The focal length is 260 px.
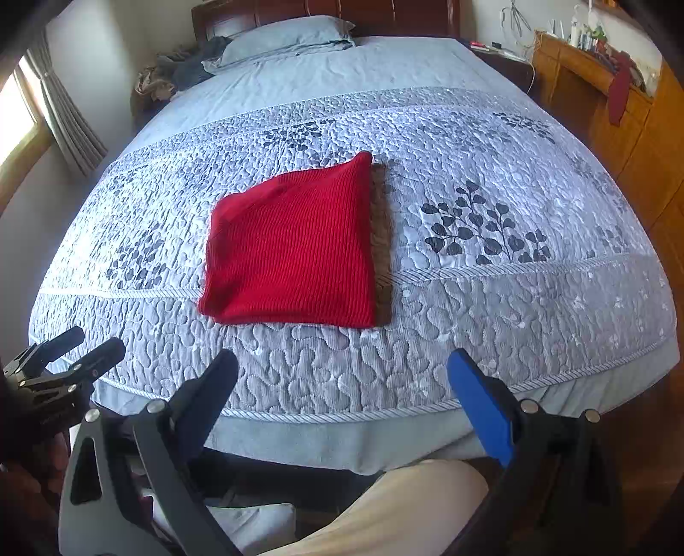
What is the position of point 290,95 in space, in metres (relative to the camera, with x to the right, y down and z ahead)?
(-0.179, -0.616, 0.701)

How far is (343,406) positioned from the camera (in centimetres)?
25.0

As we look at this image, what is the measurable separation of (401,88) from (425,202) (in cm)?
53.7

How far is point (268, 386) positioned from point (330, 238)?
189 millimetres

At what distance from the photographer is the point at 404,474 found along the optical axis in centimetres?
20.9

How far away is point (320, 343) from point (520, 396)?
236 millimetres

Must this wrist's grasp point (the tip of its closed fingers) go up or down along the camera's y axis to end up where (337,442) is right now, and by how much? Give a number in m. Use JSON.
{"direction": "down", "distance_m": 0.133}

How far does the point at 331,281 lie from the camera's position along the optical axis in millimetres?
296

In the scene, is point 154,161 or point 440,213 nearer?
point 440,213

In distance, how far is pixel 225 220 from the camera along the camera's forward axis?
13.73 inches

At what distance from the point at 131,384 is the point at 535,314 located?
563mm

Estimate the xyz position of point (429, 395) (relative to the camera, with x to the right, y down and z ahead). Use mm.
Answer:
(89, 118, 243)

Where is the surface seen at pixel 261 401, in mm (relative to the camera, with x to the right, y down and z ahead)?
(-92, 135, 261)

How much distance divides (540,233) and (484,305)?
16.5cm

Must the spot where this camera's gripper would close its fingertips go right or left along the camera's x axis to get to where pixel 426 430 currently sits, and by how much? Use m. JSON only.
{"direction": "right", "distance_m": 0.085}

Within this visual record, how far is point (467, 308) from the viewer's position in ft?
0.904

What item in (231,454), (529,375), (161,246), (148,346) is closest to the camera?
(529,375)

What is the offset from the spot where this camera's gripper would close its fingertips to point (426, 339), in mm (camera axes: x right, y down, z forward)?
(87, 27, 139)

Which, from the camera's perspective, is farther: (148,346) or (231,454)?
(148,346)

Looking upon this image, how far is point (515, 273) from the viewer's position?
28.6 centimetres

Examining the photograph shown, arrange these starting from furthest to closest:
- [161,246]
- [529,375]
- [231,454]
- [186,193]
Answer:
[186,193] → [161,246] → [231,454] → [529,375]

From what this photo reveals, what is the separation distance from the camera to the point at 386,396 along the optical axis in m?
0.249

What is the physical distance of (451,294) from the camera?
288 mm

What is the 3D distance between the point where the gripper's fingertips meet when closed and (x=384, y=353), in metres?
0.152

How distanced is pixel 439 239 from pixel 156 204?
605mm

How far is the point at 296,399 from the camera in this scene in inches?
10.19

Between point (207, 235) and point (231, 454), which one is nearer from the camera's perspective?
point (231, 454)
